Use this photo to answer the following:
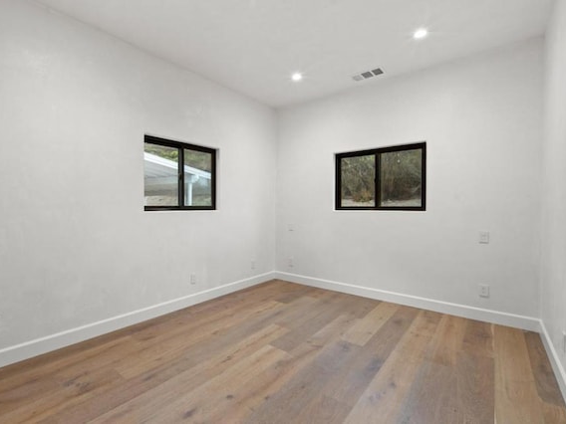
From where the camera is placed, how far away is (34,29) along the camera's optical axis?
2367mm

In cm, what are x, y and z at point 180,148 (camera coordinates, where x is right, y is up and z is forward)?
(-127, 79, 354)

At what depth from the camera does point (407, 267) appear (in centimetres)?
347

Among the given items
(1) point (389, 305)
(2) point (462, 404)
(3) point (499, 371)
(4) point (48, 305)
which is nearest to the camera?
(2) point (462, 404)

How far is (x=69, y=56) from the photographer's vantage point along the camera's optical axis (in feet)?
8.38

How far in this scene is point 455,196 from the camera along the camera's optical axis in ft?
10.3

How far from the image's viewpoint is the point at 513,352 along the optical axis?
2.31 metres

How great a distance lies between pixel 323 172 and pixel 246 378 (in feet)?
9.90

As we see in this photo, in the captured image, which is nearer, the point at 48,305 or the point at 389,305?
the point at 48,305

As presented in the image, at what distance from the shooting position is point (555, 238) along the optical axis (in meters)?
2.12

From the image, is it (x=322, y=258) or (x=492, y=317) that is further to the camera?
(x=322, y=258)

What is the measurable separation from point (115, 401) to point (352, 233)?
3121mm

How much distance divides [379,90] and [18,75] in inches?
146

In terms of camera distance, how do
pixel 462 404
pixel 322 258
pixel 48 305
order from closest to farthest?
pixel 462 404
pixel 48 305
pixel 322 258

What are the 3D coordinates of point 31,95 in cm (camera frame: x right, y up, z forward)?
(-207, 96, 236)

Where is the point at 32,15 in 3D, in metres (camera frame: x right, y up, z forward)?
(-2.06, 1.62, 2.36)

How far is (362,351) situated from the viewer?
2.38 m

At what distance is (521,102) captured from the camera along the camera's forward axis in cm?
276

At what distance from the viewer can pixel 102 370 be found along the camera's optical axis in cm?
215

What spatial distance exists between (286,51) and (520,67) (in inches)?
95.0

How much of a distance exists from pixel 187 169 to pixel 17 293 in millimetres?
2012

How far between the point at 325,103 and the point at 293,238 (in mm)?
2186

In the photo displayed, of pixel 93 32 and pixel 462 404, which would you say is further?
pixel 93 32
